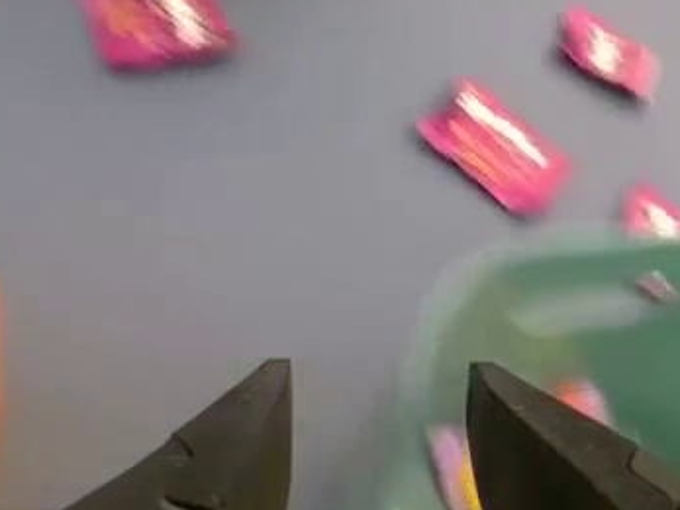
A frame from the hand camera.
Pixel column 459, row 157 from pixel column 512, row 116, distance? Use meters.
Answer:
0.059 meters.
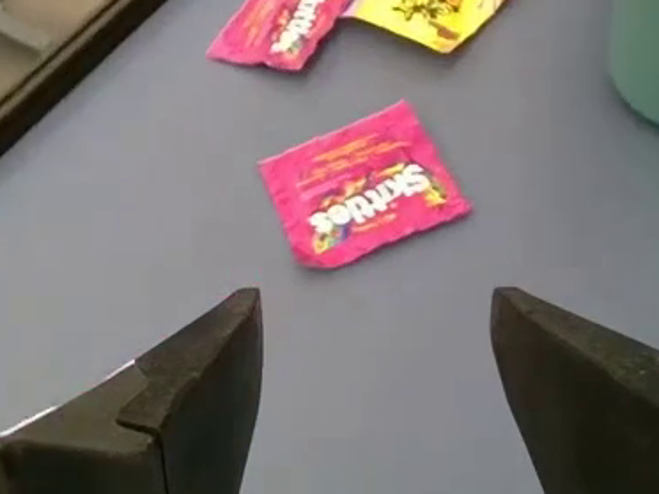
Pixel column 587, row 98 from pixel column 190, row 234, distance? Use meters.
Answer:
0.207 meters.
